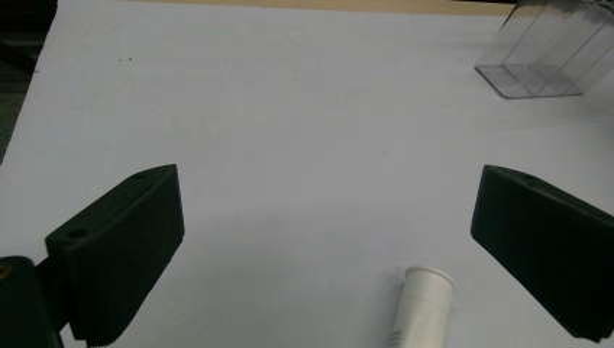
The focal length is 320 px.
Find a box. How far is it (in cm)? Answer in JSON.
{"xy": [551, 60], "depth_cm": 31.0}
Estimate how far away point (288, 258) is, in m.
0.182
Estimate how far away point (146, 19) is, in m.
0.305
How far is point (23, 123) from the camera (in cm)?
20.6
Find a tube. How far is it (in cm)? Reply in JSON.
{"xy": [423, 305], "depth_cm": 15.4}
